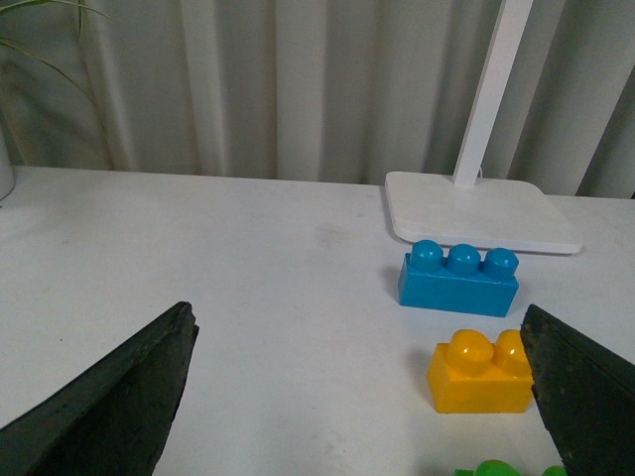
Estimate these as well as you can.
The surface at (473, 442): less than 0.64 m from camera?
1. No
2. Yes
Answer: 2
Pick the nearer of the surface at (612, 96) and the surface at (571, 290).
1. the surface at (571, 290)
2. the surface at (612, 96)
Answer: 1
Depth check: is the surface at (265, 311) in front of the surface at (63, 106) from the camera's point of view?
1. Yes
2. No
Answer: 1
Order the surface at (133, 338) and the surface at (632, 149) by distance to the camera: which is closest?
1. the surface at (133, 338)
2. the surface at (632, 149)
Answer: 1
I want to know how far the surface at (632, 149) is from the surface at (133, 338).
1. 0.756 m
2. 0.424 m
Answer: 1
